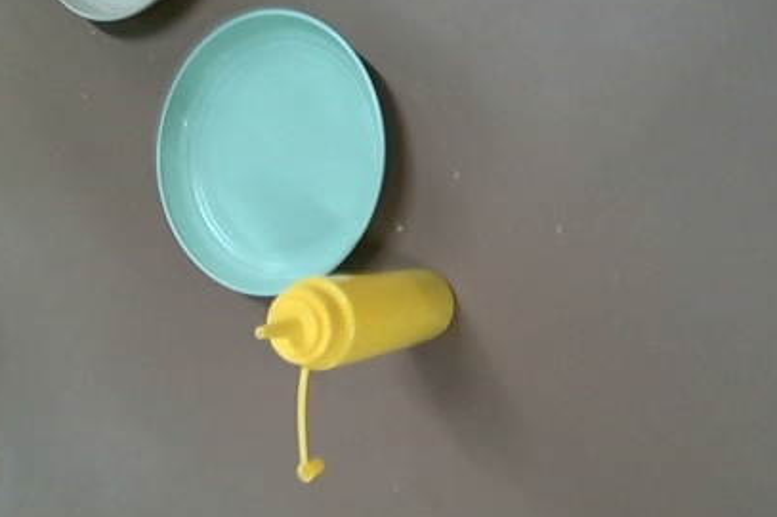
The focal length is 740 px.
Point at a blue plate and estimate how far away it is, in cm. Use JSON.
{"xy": [272, 126], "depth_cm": 53.6}
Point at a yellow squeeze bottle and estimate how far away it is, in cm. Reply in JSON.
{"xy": [327, 323], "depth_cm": 35.1}
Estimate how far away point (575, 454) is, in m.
0.444
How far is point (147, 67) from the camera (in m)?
0.604
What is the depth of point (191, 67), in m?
0.550
